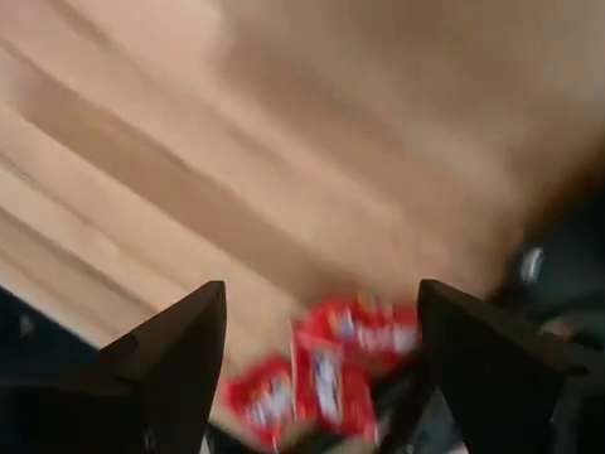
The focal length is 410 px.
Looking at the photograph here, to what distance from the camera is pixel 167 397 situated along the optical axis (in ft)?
0.217

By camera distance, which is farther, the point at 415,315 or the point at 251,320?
the point at 251,320

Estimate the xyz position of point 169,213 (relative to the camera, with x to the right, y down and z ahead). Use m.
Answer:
(-0.089, -0.009, 0.270)

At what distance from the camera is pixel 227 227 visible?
265 mm

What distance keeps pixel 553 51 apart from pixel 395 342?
176 mm

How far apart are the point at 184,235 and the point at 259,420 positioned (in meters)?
0.173

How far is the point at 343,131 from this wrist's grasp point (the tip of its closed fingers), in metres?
0.126

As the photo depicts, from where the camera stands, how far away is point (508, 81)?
0.606 feet

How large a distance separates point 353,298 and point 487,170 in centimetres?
11.3

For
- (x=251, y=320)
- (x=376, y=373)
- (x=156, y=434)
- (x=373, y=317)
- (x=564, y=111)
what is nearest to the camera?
(x=156, y=434)

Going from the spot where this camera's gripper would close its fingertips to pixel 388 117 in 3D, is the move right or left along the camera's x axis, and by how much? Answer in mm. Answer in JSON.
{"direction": "right", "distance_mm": 36}

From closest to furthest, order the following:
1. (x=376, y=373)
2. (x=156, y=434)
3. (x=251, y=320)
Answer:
(x=156, y=434) < (x=376, y=373) < (x=251, y=320)

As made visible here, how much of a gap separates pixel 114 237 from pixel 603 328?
0.303 metres

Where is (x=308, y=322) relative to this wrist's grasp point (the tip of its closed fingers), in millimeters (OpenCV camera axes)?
(-3, 43, 154)

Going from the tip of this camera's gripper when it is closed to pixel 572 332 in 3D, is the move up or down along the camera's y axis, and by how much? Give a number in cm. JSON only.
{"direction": "down", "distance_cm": 3.5}

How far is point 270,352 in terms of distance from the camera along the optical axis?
1.031 feet

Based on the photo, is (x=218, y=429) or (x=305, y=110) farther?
(x=218, y=429)

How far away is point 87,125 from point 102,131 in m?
0.011

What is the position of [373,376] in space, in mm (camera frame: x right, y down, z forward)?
(48, 102, 279)

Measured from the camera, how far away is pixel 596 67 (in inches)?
6.86

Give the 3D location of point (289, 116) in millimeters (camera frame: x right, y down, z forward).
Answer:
(-7, -59, 218)

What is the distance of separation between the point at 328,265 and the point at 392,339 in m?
0.062

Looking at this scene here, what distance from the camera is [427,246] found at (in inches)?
9.30

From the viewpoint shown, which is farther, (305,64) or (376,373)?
(376,373)

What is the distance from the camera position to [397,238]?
9.39 inches

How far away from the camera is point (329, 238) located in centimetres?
25.0

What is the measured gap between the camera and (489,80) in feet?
0.612
